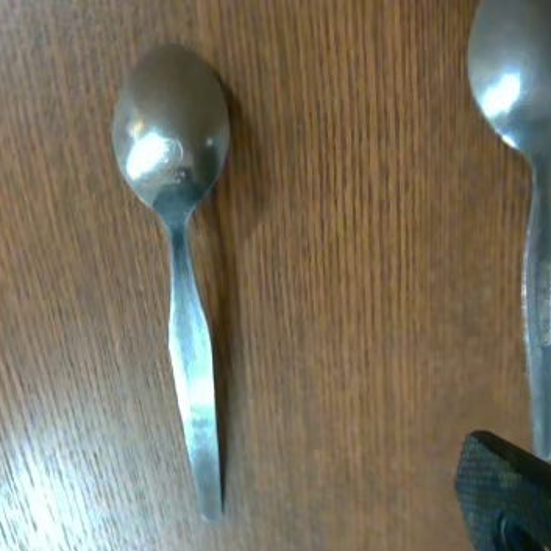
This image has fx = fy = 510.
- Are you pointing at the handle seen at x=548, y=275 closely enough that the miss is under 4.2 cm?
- no
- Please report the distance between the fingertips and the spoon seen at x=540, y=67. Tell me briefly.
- Something like 11 cm.
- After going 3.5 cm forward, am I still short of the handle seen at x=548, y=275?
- yes
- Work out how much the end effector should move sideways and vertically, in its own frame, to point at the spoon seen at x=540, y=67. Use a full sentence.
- It's 7 cm to the right and 7 cm up in the gripper's frame.
